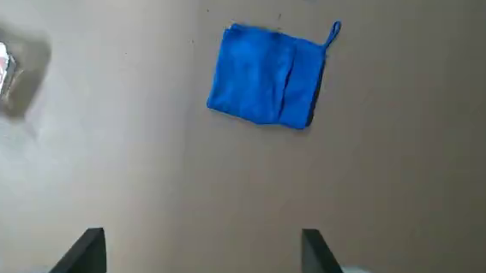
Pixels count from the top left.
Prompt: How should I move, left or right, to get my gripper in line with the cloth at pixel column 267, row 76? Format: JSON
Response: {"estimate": "right"}

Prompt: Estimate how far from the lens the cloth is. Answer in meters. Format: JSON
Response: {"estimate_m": 0.540}

